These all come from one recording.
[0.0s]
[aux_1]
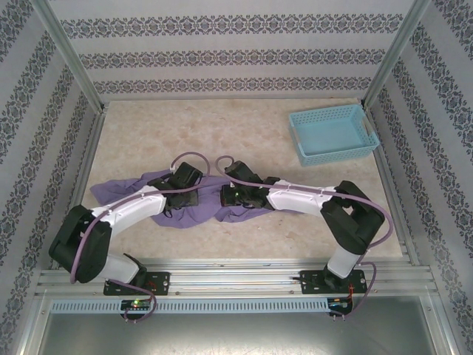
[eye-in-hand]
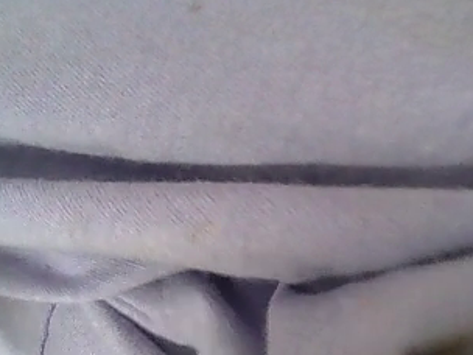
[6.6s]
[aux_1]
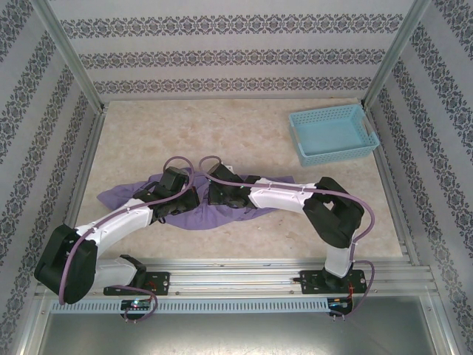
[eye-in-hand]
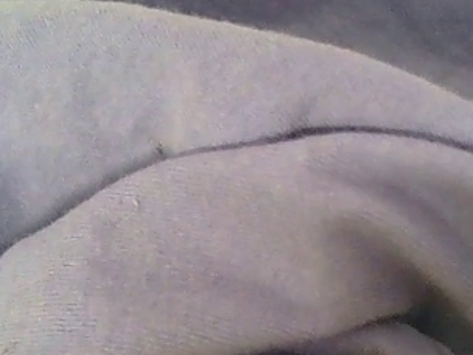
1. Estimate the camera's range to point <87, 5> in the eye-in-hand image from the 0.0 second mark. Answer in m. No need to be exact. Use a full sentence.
Seen from the camera, point <87, 5> in the eye-in-hand image from the 0.0 second mark lies at a depth of 0.10 meters.
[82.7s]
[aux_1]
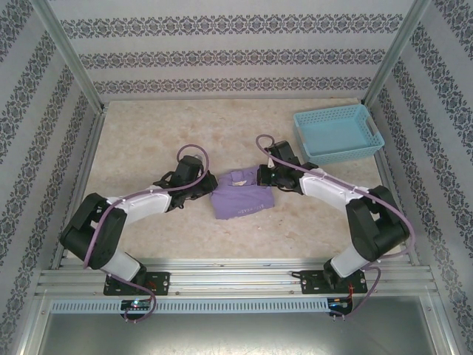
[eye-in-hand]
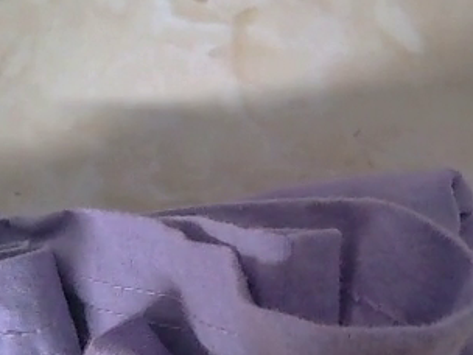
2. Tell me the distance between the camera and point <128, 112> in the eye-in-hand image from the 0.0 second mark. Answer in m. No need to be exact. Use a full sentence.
Point <128, 112> in the eye-in-hand image from the 0.0 second mark appears at a camera distance of 0.09 meters.
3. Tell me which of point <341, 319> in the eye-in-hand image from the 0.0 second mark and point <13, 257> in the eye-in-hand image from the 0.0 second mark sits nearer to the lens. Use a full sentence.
For point <341, 319> in the eye-in-hand image from the 0.0 second mark versus point <13, 257> in the eye-in-hand image from the 0.0 second mark, closer to the camera is point <341, 319> in the eye-in-hand image from the 0.0 second mark.
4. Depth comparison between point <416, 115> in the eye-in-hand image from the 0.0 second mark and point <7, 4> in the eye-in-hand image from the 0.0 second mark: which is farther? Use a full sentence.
In terms of distance to the camera, between point <416, 115> in the eye-in-hand image from the 0.0 second mark and point <7, 4> in the eye-in-hand image from the 0.0 second mark the larger belongs to point <7, 4> in the eye-in-hand image from the 0.0 second mark.
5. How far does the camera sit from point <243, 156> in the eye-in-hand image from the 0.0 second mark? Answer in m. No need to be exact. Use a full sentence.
From the look of it, point <243, 156> in the eye-in-hand image from the 0.0 second mark is 0.09 meters from the camera.
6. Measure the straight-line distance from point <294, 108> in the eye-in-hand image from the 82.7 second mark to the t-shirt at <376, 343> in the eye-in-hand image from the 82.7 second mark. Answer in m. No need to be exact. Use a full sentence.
The segment joining point <294, 108> in the eye-in-hand image from the 82.7 second mark and the t-shirt at <376, 343> in the eye-in-hand image from the 82.7 second mark has a length of 0.12 meters.
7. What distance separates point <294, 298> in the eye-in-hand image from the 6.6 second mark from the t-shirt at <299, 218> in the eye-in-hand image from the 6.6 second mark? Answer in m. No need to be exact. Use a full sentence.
A straight line from point <294, 298> in the eye-in-hand image from the 6.6 second mark to the t-shirt at <299, 218> in the eye-in-hand image from the 6.6 second mark would be 0.01 meters long.
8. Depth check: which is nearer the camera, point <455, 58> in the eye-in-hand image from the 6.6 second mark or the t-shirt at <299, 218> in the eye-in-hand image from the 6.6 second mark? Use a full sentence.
Of point <455, 58> in the eye-in-hand image from the 6.6 second mark and the t-shirt at <299, 218> in the eye-in-hand image from the 6.6 second mark, nearest the camera position is the t-shirt at <299, 218> in the eye-in-hand image from the 6.6 second mark.
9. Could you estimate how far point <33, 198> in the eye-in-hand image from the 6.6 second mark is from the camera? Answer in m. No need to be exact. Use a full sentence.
Looking through the camera, point <33, 198> in the eye-in-hand image from the 6.6 second mark is about 0.10 meters away.
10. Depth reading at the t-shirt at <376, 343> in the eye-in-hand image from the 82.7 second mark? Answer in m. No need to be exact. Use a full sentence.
Relative to the camera, the t-shirt at <376, 343> in the eye-in-hand image from the 82.7 second mark sits at a depth of 0.06 meters.
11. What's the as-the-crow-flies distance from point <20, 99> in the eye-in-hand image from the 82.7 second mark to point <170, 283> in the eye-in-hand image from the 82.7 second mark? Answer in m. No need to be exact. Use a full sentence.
Going straight from point <20, 99> in the eye-in-hand image from the 82.7 second mark to point <170, 283> in the eye-in-hand image from the 82.7 second mark covers 0.14 meters.
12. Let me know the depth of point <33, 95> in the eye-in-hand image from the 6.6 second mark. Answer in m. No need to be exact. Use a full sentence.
Point <33, 95> in the eye-in-hand image from the 6.6 second mark sits 0.10 meters from the camera.
